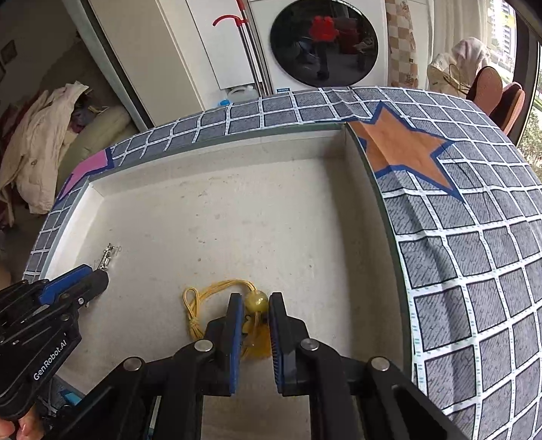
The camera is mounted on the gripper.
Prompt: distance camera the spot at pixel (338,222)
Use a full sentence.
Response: The spot at pixel (338,222) lies at roughly 15.6 cm from the camera.

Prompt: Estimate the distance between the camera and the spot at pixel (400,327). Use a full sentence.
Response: The depth at the spot at pixel (400,327) is 8.4 cm.

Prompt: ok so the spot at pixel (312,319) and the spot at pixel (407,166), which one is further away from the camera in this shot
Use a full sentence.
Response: Ranking the spot at pixel (312,319) and the spot at pixel (407,166) by depth, the farther comes out as the spot at pixel (407,166).

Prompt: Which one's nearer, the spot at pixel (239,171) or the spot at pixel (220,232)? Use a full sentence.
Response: Of the spot at pixel (220,232) and the spot at pixel (239,171), the one nearer the lens is the spot at pixel (220,232).

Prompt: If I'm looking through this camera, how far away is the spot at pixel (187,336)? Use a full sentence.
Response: The spot at pixel (187,336) lies at roughly 12.3 cm from the camera.

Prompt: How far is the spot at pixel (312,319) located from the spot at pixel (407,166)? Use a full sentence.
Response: In the real scene, the spot at pixel (312,319) and the spot at pixel (407,166) are separated by 15.5 cm, point to point.

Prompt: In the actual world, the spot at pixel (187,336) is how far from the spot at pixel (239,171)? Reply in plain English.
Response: Straight-line distance, the spot at pixel (187,336) to the spot at pixel (239,171): 14.1 cm.

